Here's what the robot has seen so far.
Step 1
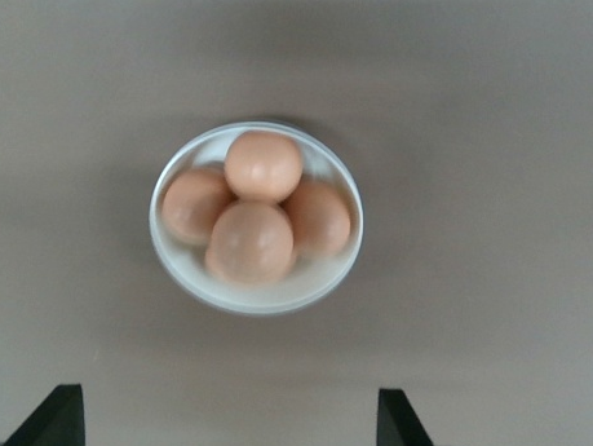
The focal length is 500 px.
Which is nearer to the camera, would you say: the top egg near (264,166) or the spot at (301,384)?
the top egg near (264,166)

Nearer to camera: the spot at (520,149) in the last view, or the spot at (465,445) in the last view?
the spot at (520,149) in the last view

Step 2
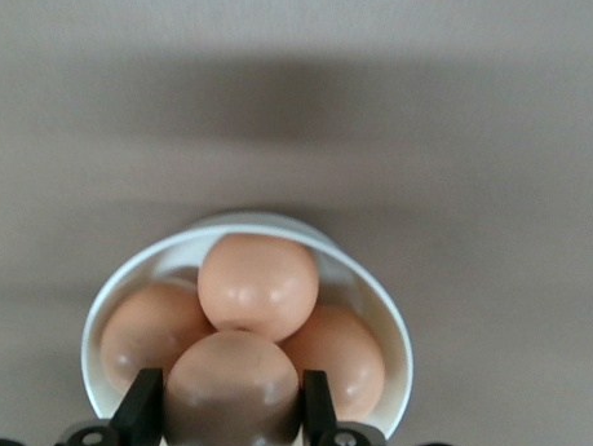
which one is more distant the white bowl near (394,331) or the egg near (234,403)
the white bowl

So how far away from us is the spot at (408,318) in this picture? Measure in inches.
approximately 8.9 inches

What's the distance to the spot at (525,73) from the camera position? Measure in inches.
approximately 7.4 inches

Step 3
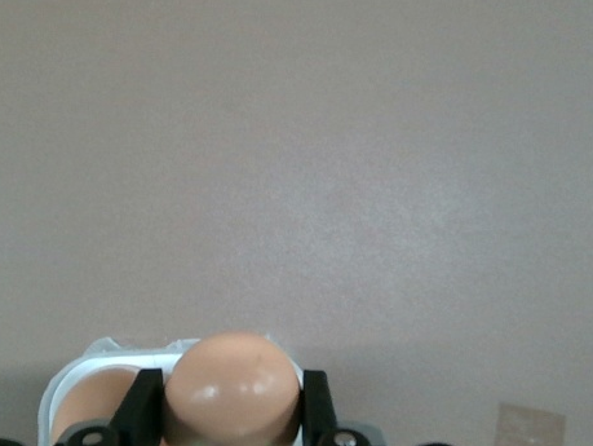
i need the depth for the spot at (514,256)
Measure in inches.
approximately 9.4 inches

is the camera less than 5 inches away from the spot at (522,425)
no

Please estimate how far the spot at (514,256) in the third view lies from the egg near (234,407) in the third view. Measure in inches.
approximately 6.4 inches

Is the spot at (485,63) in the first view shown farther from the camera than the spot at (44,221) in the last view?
yes

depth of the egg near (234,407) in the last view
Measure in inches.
approximately 5.2 inches

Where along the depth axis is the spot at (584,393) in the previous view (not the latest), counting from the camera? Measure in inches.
approximately 9.5 inches

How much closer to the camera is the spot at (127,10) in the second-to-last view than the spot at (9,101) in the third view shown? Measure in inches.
2.4 inches

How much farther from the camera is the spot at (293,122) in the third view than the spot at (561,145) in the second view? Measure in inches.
1.8 inches

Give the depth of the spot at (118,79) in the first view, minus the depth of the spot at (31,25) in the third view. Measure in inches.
1.6 inches

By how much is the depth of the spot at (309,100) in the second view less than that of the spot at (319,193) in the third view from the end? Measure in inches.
3.7 inches

